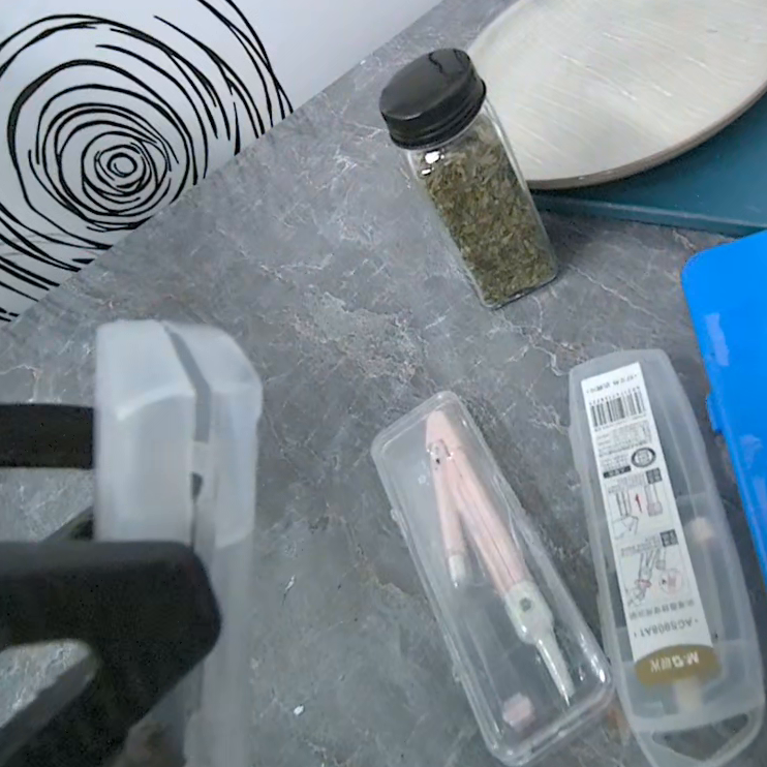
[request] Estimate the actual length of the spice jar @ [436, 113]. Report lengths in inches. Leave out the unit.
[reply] 4.3
